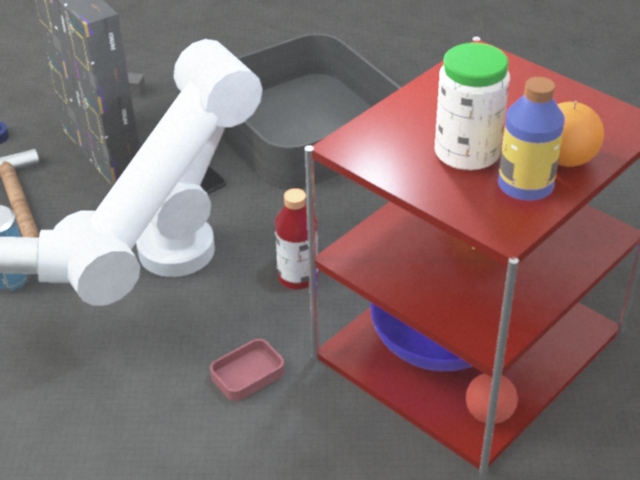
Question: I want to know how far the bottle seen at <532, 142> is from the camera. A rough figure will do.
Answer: Roughly 1.1 m from the viewpoint.

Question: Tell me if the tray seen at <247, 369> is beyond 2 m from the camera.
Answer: no

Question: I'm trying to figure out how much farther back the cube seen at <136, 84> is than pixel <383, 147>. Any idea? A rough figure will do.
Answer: Close to 0.7 m.

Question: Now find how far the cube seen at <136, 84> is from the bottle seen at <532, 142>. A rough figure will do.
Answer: Straight line: 1.0 m.

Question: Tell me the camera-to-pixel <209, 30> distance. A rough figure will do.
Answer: Depth: 2.2 m.

